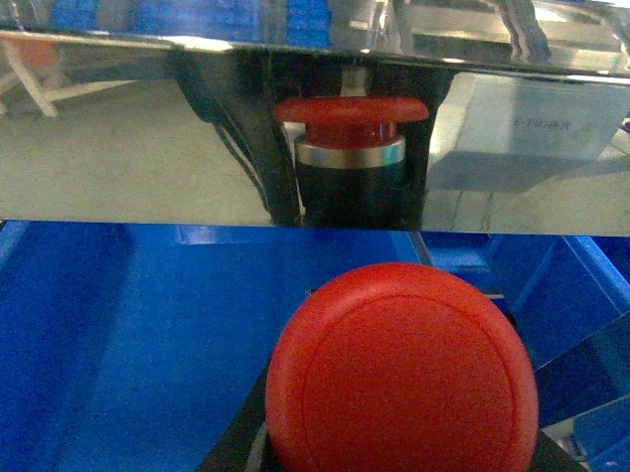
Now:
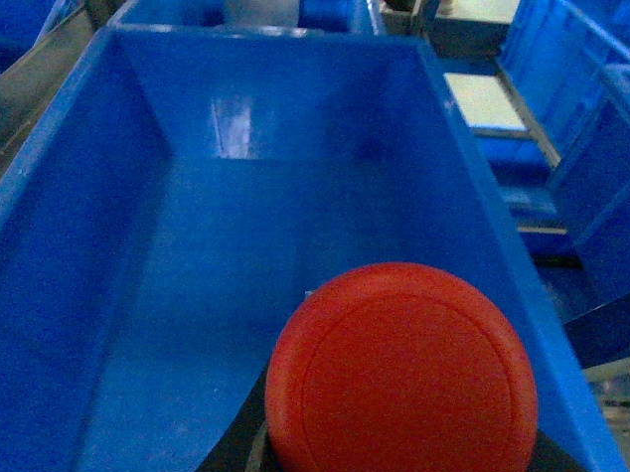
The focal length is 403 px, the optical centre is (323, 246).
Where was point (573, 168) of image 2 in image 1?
[503, 239]
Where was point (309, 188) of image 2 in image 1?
[267, 268]
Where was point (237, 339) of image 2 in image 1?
[198, 425]
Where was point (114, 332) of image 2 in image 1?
[71, 428]
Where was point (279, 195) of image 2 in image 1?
[238, 277]
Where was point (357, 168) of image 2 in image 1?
[311, 247]
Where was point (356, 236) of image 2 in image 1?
hidden
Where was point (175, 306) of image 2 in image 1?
[135, 396]
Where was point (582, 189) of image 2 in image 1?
[513, 258]
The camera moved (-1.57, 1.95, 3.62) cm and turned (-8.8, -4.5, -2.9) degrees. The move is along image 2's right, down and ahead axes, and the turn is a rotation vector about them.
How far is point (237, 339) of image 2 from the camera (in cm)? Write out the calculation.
Match in image 1: (198, 425)
Lens distortion: small
Corrected for the turn = (198, 425) rotated by (8.8, 4.5, 2.9) degrees = (231, 347)
Shift in y = 347 - 339 = 8 px, too small to triangulate
Depth ≈ 41.0 cm
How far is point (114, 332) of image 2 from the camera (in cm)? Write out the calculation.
Match in image 1: (71, 428)
Lens distortion: small
Corrected for the turn = (71, 428) rotated by (8.8, 4.5, 2.9) degrees = (118, 341)
Shift in y = 341 - 332 = 9 px, too small to triangulate
Depth ≈ 39.9 cm
